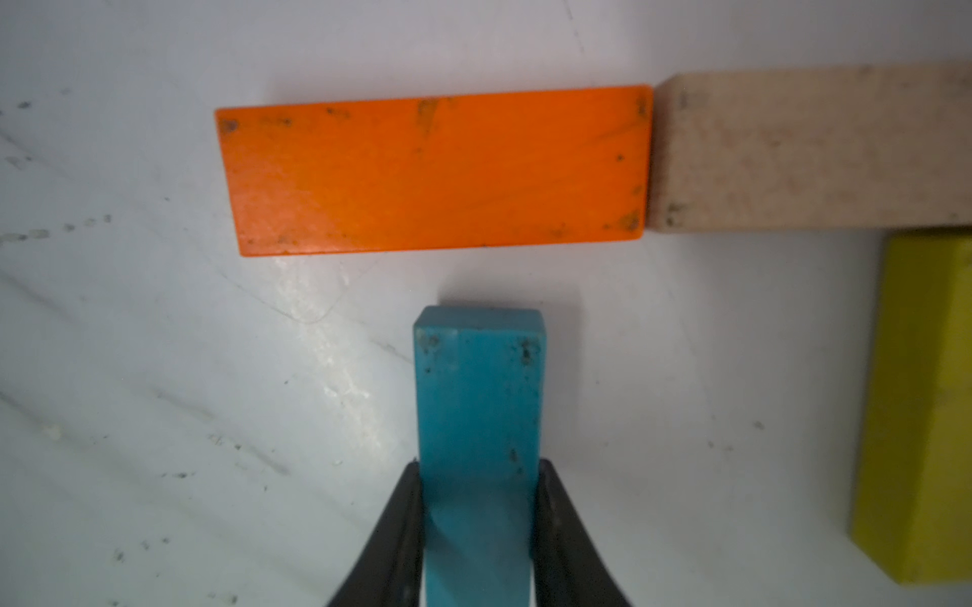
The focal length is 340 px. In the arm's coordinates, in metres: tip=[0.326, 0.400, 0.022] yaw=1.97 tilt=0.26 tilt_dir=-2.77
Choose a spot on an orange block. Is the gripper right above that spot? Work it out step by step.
Orange block: pixel (514, 167)
Spot straight below the gripper: (476, 484)
Offset right in the picture ≈ 0.007 m
Offset up in the picture ≈ 0.078 m
Picture right, in the arm's axes = (cos(yaw), sin(yaw)) = (cos(1.97), sin(1.97)) = (-0.389, 0.921)
Picture up, in the arm's axes = (-sin(yaw), cos(yaw)) = (-0.921, -0.389)
Move = offset right * picture right + offset up * picture up = 0.007 * (-0.389, 0.921) + 0.078 * (-0.921, -0.389) = (-0.075, -0.024) m
Goal = tip + move = (0.326, 0.400) + (-0.075, -0.024) = (0.251, 0.376) m
Distance to move = sqrt((-0.075)^2 + (-0.024)^2) = 0.079 m
Lined up (within 0.02 m)? 0.079 >= 0.02, so no
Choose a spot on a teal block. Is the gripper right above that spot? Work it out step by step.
Teal block: pixel (460, 355)
Spot straight below the gripper: (476, 484)
Offset right in the picture ≈ -0.004 m
Offset up in the picture ≈ 0.042 m
Picture right, in the arm's axes = (cos(yaw), sin(yaw)) = (cos(1.97), sin(1.97)) = (-0.389, 0.921)
Picture up, in the arm's axes = (-sin(yaw), cos(yaw)) = (-0.921, -0.389)
Move = offset right * picture right + offset up * picture up = -0.004 * (-0.389, 0.921) + 0.042 * (-0.921, -0.389) = (-0.037, -0.020) m
Goal = tip + move = (0.326, 0.400) + (-0.037, -0.020) = (0.289, 0.380) m
Distance to move = sqrt((-0.037)^2 + (-0.020)^2) = 0.042 m
Lined up (within 0.02 m)? 0.042 >= 0.02, so no
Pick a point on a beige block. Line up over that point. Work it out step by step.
Beige block: pixel (832, 146)
Spot straight below the gripper: (476, 484)
Offset right in the picture ≈ 0.070 m
Offset up in the picture ≈ 0.082 m
Picture right, in the arm's axes = (cos(yaw), sin(yaw)) = (cos(1.97), sin(1.97)) = (-0.389, 0.921)
Picture up, in the arm's axes = (-sin(yaw), cos(yaw)) = (-0.921, -0.389)
Move = offset right * picture right + offset up * picture up = 0.070 * (-0.389, 0.921) + 0.082 * (-0.921, -0.389) = (-0.103, 0.033) m
Goal = tip + move = (0.326, 0.400) + (-0.103, 0.033) = (0.223, 0.433) m
Distance to move = sqrt((-0.103)^2 + 0.033^2) = 0.108 m
Lined up already (within 0.02 m)? 0.108 >= 0.02, so no
